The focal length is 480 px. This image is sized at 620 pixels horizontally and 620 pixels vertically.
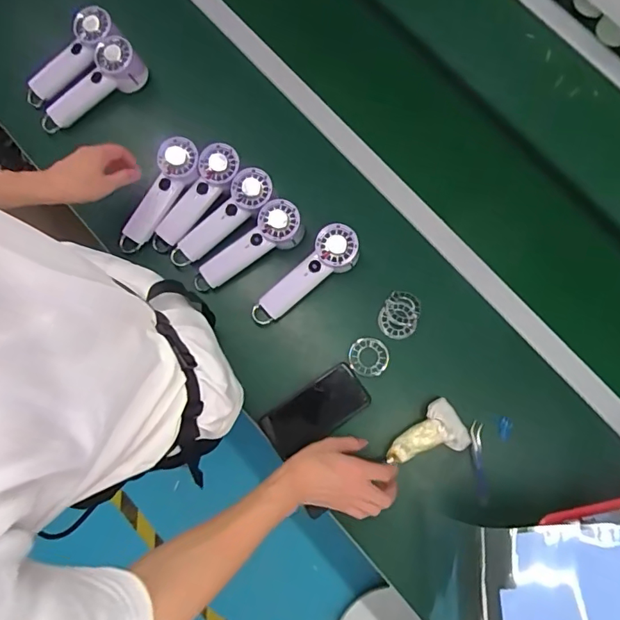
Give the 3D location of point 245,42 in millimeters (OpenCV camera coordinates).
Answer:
(-114, -473, 850)

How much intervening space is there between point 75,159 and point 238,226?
0.783ft

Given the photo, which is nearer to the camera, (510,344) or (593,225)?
(510,344)

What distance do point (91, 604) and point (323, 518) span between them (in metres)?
1.22

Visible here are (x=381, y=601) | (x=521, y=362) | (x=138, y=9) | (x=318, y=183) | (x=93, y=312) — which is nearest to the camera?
(x=93, y=312)

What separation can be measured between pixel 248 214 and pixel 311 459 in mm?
379

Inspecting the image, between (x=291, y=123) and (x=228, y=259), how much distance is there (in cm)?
27.3

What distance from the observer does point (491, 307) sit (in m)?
0.74

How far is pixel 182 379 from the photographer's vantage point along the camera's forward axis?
1.649 ft

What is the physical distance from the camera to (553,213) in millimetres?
876

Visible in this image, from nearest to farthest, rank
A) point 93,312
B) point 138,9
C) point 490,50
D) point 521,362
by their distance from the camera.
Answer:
point 93,312 → point 521,362 → point 138,9 → point 490,50

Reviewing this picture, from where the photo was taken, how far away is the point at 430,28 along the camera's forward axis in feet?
3.75

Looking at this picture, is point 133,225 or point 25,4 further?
point 25,4

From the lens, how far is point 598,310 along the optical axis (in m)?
0.88

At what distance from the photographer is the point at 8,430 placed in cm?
23.5

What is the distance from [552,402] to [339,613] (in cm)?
99.9

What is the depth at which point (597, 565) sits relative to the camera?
67.6 cm

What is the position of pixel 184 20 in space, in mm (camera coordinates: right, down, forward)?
(-227, -525, 871)

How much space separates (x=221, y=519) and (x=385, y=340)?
36.0 centimetres

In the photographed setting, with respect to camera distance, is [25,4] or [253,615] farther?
[253,615]

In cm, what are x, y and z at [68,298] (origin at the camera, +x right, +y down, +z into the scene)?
(-17.0, -0.8, 33.9)

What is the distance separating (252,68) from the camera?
2.772 ft

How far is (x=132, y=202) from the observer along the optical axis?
779mm
